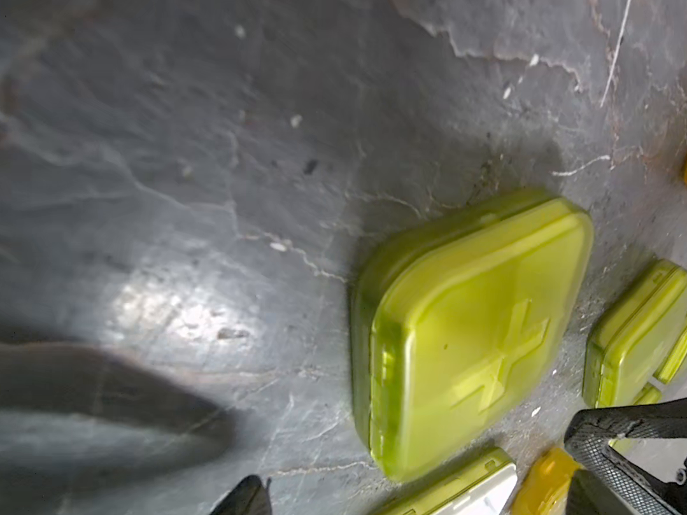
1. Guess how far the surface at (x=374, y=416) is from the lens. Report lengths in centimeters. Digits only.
10.2
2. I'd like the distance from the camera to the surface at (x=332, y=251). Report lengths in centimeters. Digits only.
8.9
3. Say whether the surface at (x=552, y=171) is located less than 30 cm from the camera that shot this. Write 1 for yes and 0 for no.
1
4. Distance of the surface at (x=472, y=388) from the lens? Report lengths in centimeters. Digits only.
10.7
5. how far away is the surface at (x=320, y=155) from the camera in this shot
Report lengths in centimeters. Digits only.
7.7
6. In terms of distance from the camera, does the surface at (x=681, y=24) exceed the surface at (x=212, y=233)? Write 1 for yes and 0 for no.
1
